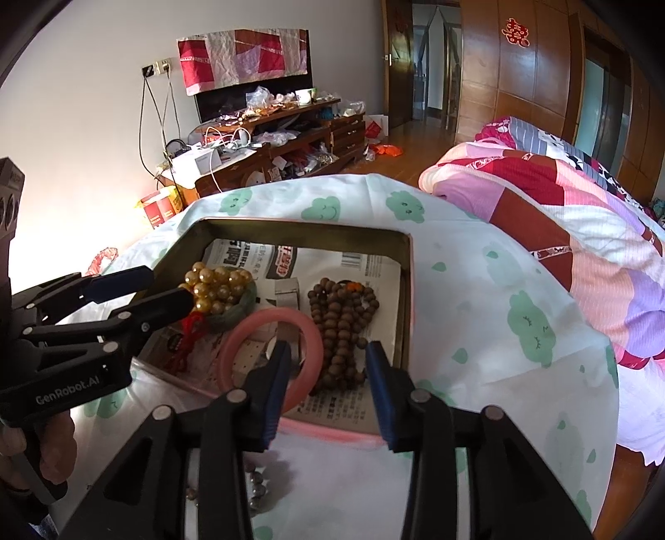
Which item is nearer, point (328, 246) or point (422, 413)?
point (422, 413)

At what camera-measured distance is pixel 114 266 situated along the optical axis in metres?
0.24

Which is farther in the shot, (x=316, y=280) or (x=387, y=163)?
(x=387, y=163)

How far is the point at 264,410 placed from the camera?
7.6cm

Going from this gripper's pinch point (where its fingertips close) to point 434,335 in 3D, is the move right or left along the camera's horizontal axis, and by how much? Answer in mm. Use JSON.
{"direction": "right", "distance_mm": 77}

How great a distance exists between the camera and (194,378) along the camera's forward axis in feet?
0.51

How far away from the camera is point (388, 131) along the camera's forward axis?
8.309 ft

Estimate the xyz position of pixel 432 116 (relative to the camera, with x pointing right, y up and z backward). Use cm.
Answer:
(186.3, 287.3, -342.4)

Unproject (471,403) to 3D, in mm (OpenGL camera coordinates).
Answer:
(93, -76, -129)

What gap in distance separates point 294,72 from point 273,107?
52.1 cm

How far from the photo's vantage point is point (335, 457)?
0.12 meters

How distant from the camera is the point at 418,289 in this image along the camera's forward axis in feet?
0.65

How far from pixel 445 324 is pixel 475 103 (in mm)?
2902

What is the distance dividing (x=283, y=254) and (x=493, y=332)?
189 mm

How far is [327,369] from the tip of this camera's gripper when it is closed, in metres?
0.02

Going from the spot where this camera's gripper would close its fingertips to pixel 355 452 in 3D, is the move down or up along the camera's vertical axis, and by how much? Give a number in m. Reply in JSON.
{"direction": "down", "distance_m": 0.061}

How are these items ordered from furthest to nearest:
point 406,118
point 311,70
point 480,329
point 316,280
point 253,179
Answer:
point 406,118, point 311,70, point 253,179, point 316,280, point 480,329

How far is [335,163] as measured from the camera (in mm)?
1604

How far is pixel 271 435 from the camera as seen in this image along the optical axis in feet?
0.24

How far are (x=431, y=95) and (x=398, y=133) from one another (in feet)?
6.47

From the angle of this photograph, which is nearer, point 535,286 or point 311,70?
point 535,286

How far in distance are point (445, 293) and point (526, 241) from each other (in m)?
0.27

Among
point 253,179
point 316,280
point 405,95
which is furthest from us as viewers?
point 405,95

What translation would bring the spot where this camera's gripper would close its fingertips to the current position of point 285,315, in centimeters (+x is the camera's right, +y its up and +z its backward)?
(-2.7, 1.5, -3.7)

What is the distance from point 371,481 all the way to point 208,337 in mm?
153

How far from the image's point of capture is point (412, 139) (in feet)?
7.83

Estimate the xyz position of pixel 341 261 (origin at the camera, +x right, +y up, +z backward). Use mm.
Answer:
(14, 18, -218)
